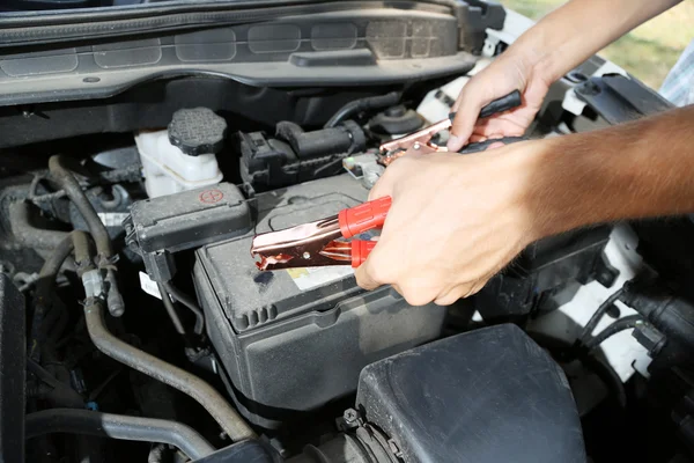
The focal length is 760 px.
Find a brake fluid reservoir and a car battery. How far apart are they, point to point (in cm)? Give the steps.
Brake fluid reservoir: at (182, 152), depth: about 78.0 cm
Car battery: at (300, 314), depth: about 65.6 cm
Gap in the image plane: about 20.1 cm
Depth gap = 78.0 - 65.6 = 12.4 cm
Straight-line distance = sqrt(gap in the image plane^2 + depth gap^2) = sqrt(20.1^2 + 12.4^2) = 23.6 cm
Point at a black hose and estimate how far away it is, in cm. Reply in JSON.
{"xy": [117, 430], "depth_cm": 62.5}
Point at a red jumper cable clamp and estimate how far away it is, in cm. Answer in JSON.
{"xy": [322, 240], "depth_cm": 63.4}
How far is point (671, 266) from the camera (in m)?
0.80
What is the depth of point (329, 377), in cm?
70.0
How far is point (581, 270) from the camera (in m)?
0.84
